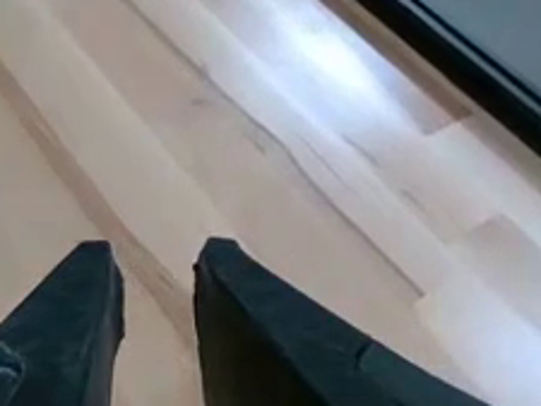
1. Say the depth of the surface at (212, 354).
A: 4 in B: 13 in C: 8 in D: 6 in
A
2. Can you tell me whether the surface at (171, 166) or the surface at (1, 219) is closer to the camera?
A: the surface at (1, 219) B: the surface at (171, 166)
A
3. Can you tell if the surface at (364, 279) is closer to the camera than the surface at (489, 174)?
A: No B: Yes
B
4. In this image, is the surface at (212, 104) over 20 in away from the camera?
A: No B: Yes
A
5. From the surface at (171, 166), how far is the surface at (13, 58)?
A: 7 in B: 21 in C: 4 in D: 12 in
C
